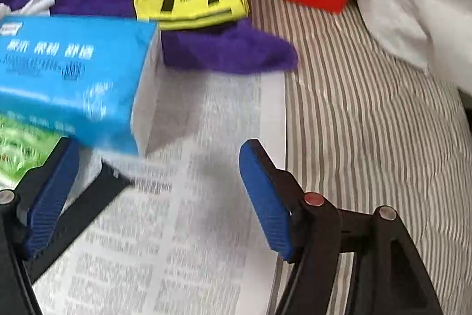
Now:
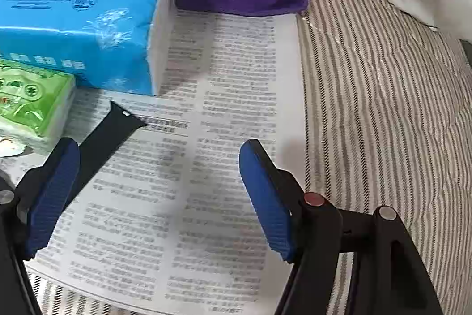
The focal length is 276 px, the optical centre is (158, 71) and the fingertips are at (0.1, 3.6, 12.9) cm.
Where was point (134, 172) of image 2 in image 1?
[121, 228]
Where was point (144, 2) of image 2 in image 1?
[128, 75]
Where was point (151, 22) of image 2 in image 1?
[135, 95]
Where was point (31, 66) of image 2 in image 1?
[27, 124]
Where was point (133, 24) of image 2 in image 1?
[117, 99]
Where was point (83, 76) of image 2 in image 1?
[75, 137]
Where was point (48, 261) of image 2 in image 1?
[45, 299]
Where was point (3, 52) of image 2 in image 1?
[1, 109]
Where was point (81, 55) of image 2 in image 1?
[72, 121]
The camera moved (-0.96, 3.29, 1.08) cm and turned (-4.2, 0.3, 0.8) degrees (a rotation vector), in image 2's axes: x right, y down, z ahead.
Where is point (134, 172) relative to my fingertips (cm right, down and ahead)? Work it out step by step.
In image 1: (121, 228)
Lens distortion: too large to triangulate
Depth ~ 16.4 cm
Right of the camera ~ -1.6 cm
Down from the camera ~ 6.3 cm
Offset = (right, down, depth) - fingertips = (-1.6, 6.3, 16.4) - (0.1, 3.6, 12.9) = (-1.7, 2.7, 3.5) cm
Is that point where the fingertips would close? no
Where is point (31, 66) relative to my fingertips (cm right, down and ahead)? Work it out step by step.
In image 1: (27, 124)
Lens distortion: too large to triangulate
Depth ~ 18.8 cm
Right of the camera ~ -9.4 cm
Down from the camera ~ -0.4 cm
Offset = (right, down, depth) - fingertips = (-9.4, -0.4, 18.8) - (0.1, 3.6, 12.9) = (-9.5, -4.0, 5.9) cm
Is that point where the fingertips would close? no
